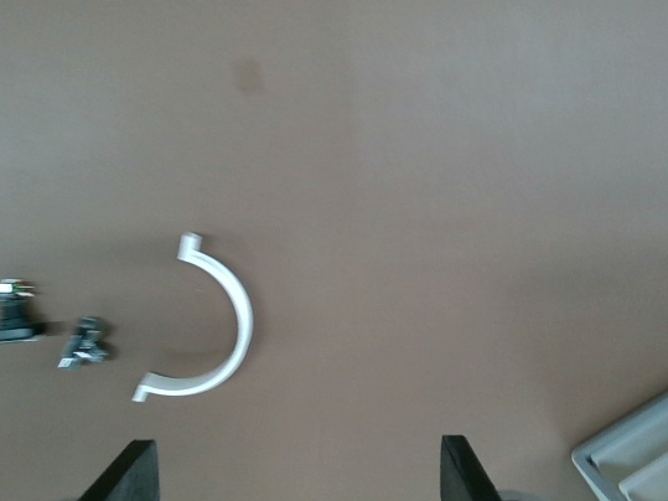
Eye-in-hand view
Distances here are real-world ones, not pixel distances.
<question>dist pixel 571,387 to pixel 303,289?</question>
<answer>13.1 inches</answer>
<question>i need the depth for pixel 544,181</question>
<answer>19.5 inches</answer>
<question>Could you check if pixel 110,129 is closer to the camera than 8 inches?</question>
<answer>No</answer>
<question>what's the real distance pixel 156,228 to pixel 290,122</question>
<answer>6.8 inches</answer>
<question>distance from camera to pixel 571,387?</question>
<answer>21.6 inches</answer>
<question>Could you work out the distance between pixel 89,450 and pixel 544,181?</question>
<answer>23.0 inches</answer>
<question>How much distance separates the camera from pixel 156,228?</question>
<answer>19.3 inches</answer>
